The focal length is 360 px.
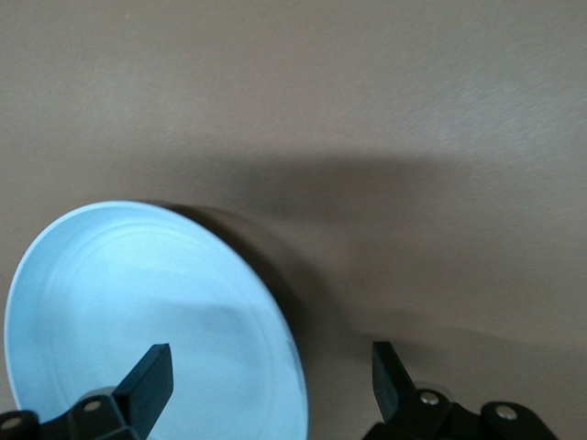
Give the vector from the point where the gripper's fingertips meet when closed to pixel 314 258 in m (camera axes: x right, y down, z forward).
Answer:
(0.020, -0.040, 0.021)

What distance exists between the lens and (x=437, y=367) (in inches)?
6.87

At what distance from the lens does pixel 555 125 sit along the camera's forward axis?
0.14 metres

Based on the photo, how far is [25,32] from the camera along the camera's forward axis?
213 millimetres

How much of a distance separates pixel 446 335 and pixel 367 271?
0.05 metres

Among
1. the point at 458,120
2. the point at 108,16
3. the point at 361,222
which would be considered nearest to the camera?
the point at 458,120

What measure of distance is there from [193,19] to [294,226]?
11.9 cm

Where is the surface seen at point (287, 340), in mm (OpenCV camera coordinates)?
(-4, 59, 177)

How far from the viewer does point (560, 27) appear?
0.14 metres

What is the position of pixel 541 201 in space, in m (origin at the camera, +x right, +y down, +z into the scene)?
(0.104, -0.009, 0.149)

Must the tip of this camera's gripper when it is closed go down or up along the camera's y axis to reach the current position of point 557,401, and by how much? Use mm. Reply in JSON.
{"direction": "down", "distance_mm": 23}

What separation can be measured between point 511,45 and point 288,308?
15.9cm

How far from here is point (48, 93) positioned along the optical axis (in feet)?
0.71

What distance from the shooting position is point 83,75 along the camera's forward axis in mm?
206

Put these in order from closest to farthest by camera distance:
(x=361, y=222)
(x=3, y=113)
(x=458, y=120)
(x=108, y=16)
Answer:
(x=458, y=120)
(x=361, y=222)
(x=108, y=16)
(x=3, y=113)

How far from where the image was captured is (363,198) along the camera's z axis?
17.2cm

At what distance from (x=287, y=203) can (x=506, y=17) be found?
0.403 ft

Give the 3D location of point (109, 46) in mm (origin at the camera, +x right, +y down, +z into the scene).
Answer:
(-105, -99, 198)

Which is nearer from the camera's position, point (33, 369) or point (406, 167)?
point (406, 167)

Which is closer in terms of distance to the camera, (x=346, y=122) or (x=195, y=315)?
(x=346, y=122)

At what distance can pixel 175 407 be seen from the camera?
8.61 inches

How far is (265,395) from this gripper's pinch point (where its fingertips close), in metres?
0.05

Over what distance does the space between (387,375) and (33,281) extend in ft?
0.71

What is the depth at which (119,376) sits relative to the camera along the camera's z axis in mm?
229

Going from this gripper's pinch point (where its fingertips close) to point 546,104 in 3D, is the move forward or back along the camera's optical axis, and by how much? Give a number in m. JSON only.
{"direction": "back", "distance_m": 0.021}

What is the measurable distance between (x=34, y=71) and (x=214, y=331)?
19.3 cm
